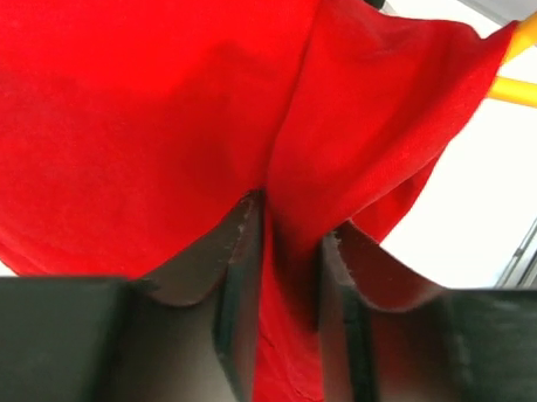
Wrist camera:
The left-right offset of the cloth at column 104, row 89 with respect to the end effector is 60 mm to the left.
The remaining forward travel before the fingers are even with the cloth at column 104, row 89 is 27 mm.
